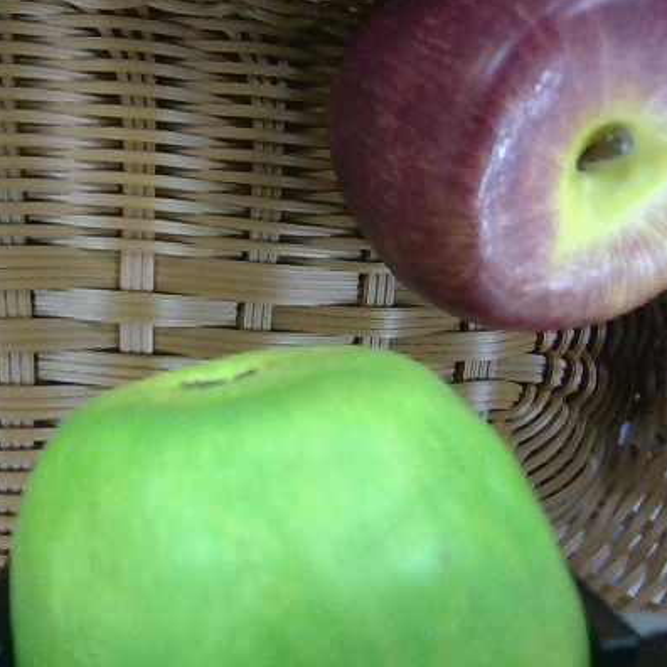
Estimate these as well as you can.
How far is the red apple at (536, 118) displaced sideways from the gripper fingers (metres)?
right 0.047 metres
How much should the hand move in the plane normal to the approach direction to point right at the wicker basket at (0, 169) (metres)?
left 0.064 metres, up 0.079 metres
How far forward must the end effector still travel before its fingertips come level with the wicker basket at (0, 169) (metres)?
0.040 metres
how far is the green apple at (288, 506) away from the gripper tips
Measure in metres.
0.048 metres
